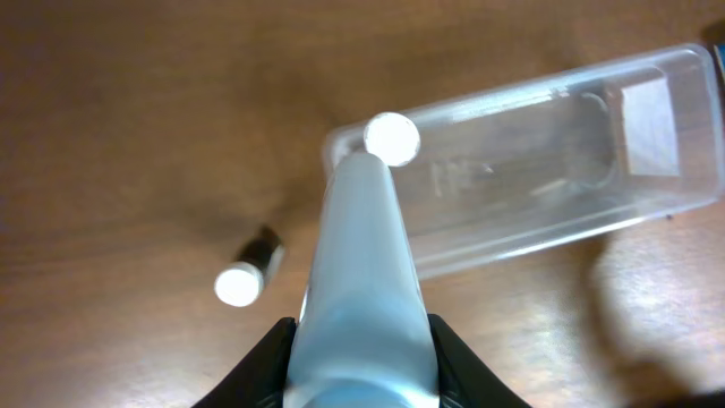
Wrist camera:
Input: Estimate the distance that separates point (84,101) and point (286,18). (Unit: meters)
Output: 0.219 m.
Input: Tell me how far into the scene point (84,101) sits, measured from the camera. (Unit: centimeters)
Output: 36.5 cm.
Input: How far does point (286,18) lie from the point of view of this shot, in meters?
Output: 0.368 m.
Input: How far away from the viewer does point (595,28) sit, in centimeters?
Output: 38.7 cm.
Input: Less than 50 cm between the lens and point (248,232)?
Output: Yes.
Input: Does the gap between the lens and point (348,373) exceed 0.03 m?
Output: Yes.
